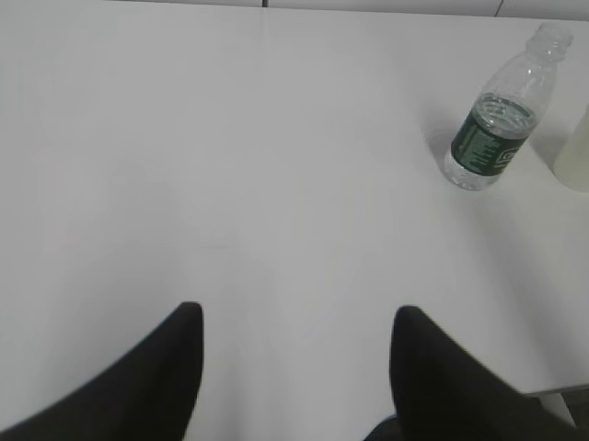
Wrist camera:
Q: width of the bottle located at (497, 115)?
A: Roughly 6.0 centimetres
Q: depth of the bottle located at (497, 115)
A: Roughly 41.8 centimetres
